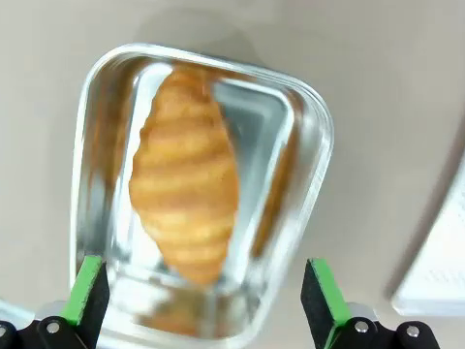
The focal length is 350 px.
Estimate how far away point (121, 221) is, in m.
0.248
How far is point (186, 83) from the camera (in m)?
0.196
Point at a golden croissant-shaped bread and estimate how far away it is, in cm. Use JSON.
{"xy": [183, 186], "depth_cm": 19.7}
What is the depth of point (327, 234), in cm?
25.2
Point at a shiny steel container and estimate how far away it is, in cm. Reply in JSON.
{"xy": [278, 119], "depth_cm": 21.7}
